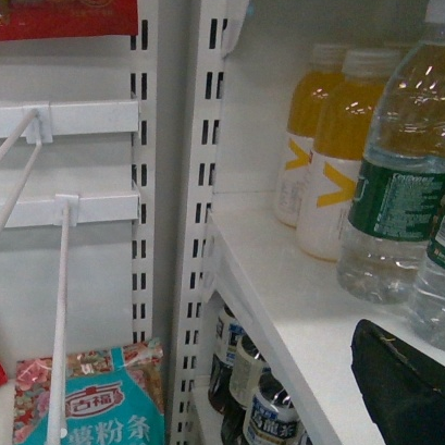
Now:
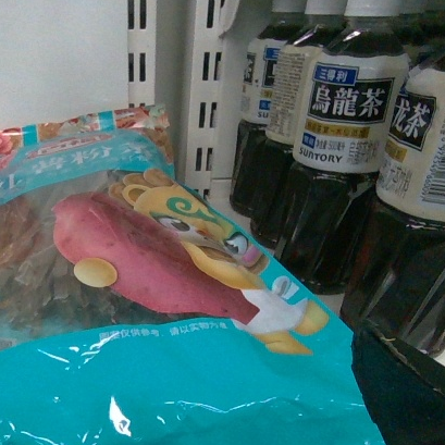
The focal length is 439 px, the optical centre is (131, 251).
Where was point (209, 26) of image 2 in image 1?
[200, 185]
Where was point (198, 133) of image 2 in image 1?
[191, 262]
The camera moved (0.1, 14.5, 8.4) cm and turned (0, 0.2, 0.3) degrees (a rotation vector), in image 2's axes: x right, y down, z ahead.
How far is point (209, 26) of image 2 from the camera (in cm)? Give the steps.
Match in image 1: (200, 185)
Lens distortion: small
With the camera's turn undone = (200, 185) rotated by (0, -0.2, -0.3) degrees = (198, 185)
Shift in y = 185 - 26 = 159 px
Pixels from centre = 185 - 251 = -66 px
Depth = (focal length * move down - pixels from centre * move ahead) / shift = (439 * 14.5 - (-66) * 8.4) / 159 = (6365.5 - (-554.4)) / 159 = 6919.9 / 159 = 43.5 cm
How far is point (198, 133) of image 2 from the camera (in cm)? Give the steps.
Match in image 1: (191, 262)
Lens distortion: small
With the camera's turn undone = (191, 262) rotated by (0, -0.2, -0.3) degrees = (189, 262)
Shift in y = 262 - 133 = 129 px
Pixels from centre = 262 - 251 = 11 px
Depth = (focal length * move down - pixels from centre * move ahead) / shift = (439 * 14.5 - 11 * 8.4) / 129 = (6365.5 - 92.4) / 129 = 6273.1 / 129 = 48.6 cm
